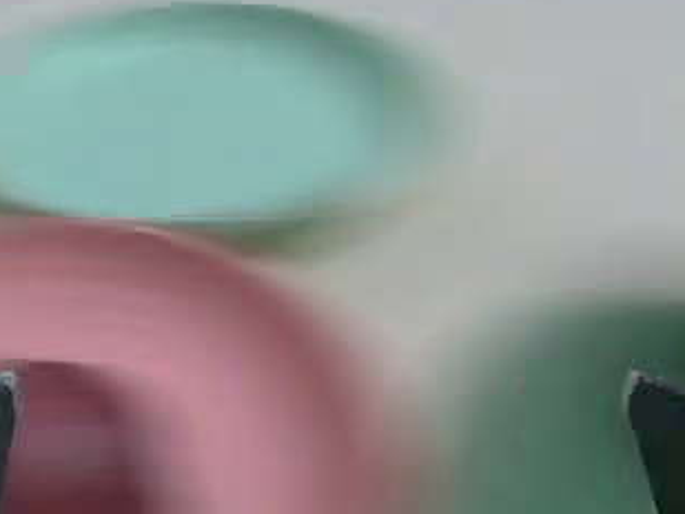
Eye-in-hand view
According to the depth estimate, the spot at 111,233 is 27 cm from the camera.
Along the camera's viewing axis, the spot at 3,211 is 30 cm out.
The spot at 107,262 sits 27 cm from the camera.
